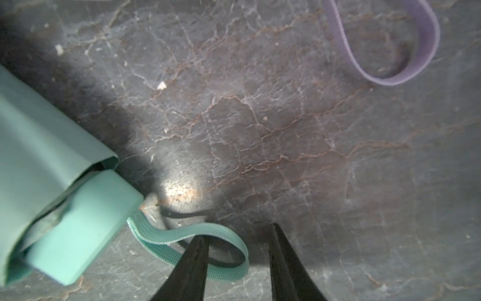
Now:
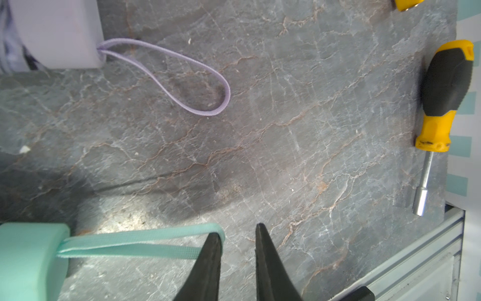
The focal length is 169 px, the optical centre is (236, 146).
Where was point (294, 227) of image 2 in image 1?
[448, 293]
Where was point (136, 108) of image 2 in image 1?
[281, 58]
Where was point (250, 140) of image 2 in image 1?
[426, 138]
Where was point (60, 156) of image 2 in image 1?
[190, 101]
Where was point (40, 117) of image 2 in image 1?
[183, 51]
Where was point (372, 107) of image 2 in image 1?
out of view
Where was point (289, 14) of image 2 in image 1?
out of view
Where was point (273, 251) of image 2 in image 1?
on the gripper
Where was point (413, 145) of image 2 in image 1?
out of view
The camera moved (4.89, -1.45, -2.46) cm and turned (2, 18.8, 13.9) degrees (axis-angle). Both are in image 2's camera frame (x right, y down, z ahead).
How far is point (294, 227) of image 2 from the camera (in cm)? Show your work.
Same point in image 1: (448, 293)
Lens distortion: small, but non-square pixels can throw off triangulation
Estimated depth: about 16.1 cm
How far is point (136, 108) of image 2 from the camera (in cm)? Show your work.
Same point in image 1: (281, 58)
Lens distortion: small, but non-square pixels can throw off triangulation
Estimated depth: about 10.7 cm
